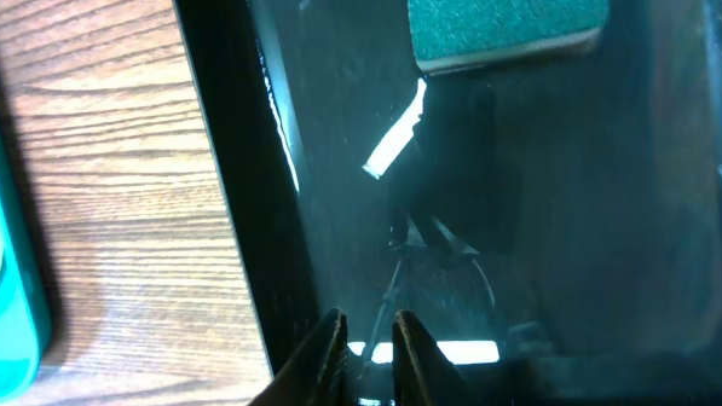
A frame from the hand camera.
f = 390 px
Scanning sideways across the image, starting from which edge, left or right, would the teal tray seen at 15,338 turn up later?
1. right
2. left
1. right

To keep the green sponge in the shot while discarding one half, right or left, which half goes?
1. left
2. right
1. left

